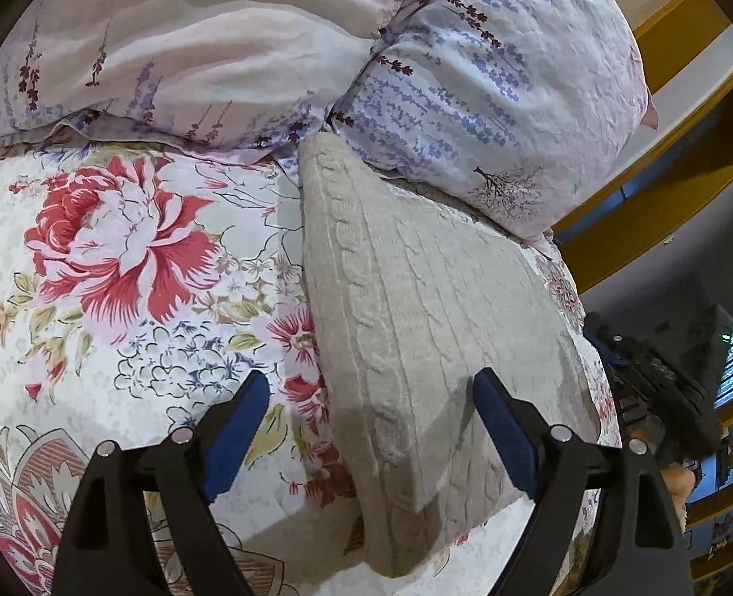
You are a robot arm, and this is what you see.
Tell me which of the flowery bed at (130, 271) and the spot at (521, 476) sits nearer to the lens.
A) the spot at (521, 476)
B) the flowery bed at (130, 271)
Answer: A)
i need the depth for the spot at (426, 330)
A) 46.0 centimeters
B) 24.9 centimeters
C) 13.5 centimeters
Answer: C)
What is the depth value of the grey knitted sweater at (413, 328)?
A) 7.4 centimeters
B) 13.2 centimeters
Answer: B)
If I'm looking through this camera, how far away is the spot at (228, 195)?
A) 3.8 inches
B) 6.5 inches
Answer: B)
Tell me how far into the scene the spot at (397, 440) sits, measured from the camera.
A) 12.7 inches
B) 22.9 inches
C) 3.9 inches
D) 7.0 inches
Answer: C)
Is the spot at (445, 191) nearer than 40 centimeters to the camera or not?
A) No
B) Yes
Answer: B)
